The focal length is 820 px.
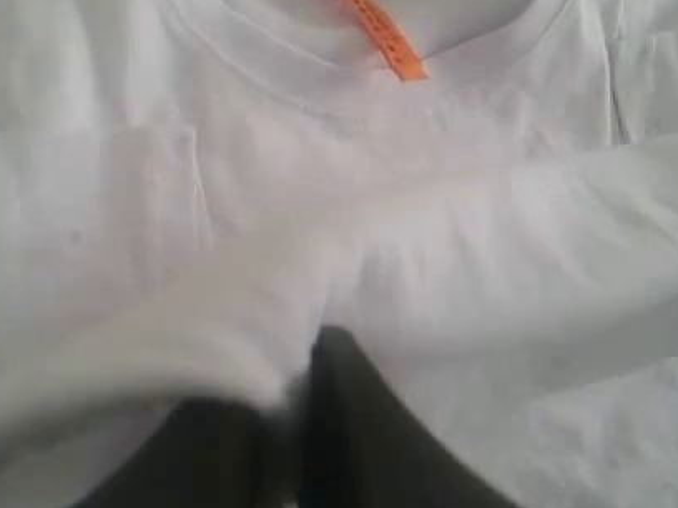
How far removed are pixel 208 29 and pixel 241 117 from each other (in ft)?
0.103

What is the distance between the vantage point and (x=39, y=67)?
23.2 cm

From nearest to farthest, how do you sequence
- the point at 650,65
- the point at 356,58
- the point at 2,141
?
the point at 2,141 < the point at 356,58 < the point at 650,65

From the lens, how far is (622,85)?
367mm

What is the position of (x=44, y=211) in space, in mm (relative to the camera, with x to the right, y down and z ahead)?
(-84, -12, 229)

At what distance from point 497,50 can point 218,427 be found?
0.270 m

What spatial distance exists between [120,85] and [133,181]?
30 mm

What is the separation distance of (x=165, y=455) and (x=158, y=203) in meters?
0.166

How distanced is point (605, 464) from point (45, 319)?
22.4cm

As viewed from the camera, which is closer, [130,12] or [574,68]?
[130,12]

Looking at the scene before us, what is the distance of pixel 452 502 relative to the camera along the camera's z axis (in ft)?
0.257

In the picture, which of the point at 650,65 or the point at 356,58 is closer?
the point at 356,58

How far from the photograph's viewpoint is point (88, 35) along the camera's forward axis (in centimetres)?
24.1

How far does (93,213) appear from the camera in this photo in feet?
0.779

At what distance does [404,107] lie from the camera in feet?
1.013

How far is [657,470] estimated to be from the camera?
13.62 inches

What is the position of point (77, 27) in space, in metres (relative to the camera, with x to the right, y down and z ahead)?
(-0.079, -0.068, 0.240)

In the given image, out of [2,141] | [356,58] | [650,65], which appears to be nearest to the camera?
[2,141]

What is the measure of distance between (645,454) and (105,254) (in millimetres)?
234

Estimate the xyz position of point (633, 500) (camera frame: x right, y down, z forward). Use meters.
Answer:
(0.115, 0.096, 0.336)

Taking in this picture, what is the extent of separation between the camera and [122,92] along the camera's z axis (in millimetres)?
245

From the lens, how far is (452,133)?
1.049ft
